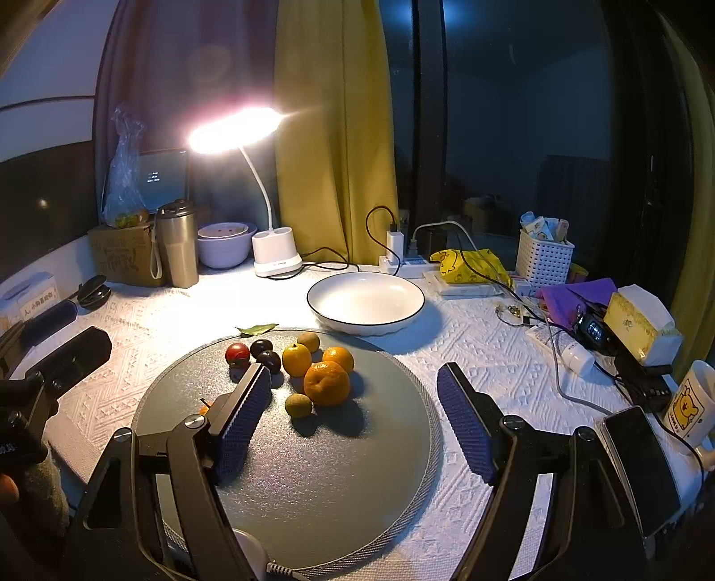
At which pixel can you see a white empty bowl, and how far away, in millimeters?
(365, 302), 443 millimeters

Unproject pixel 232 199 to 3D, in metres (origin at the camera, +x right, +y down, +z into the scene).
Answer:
(-0.305, -0.233, 0.619)

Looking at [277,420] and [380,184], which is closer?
[277,420]

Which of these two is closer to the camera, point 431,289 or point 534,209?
point 431,289

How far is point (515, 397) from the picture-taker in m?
0.251

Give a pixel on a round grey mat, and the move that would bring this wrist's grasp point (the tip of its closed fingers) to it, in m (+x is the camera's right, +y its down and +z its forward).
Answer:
(357, 482), offset (0.002, 0.112, 0.049)

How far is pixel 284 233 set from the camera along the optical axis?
56.6 cm

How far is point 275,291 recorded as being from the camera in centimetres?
49.0

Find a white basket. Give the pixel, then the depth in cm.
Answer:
[544, 254], 42.2 cm

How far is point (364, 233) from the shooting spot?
0.583m

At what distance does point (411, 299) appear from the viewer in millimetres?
432

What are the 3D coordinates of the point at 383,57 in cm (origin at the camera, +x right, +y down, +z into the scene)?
(5.2, -41.6, 35.5)

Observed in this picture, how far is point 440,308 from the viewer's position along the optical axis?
437 millimetres

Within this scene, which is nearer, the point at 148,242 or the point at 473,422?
the point at 473,422

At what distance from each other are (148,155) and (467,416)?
2.566 ft

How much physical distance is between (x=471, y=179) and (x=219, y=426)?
666 mm

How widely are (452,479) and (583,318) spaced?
1.049 ft

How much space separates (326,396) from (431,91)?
0.617m

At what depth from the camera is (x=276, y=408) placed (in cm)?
24.8

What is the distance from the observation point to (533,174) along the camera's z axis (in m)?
0.549
